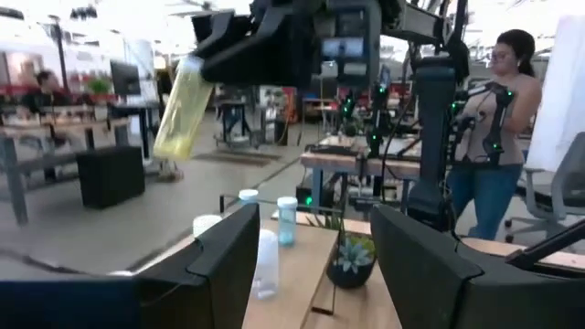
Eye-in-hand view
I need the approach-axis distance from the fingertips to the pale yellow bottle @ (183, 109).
~9.4 cm

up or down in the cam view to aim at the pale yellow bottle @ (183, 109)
up

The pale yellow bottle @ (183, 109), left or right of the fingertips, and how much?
left: 8.2 cm

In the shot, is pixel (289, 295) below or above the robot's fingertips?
below

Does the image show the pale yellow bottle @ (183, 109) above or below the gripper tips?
above

